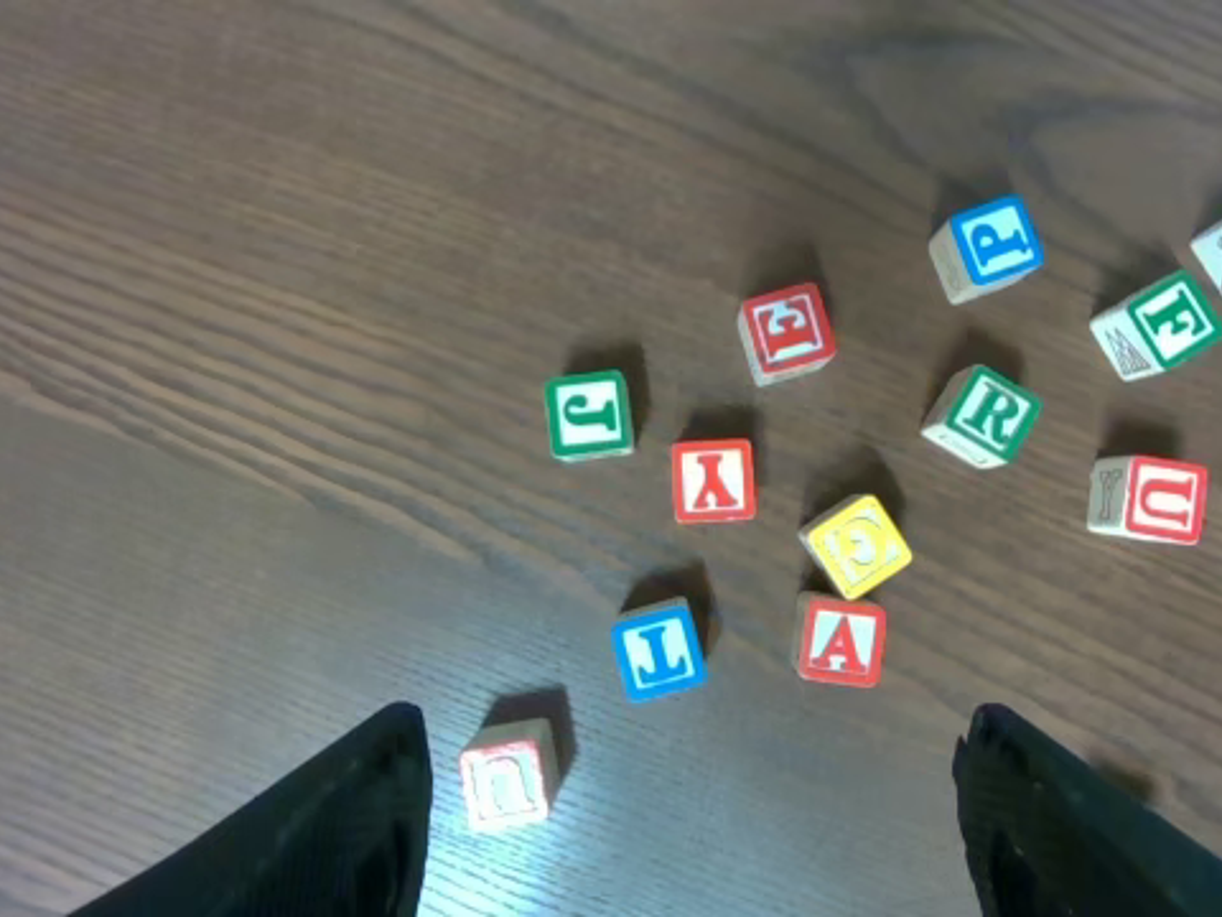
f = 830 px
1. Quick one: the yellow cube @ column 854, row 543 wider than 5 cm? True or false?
false
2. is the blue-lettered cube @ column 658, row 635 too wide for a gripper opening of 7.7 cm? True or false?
false
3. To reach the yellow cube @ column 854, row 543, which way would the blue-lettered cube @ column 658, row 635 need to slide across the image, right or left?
right
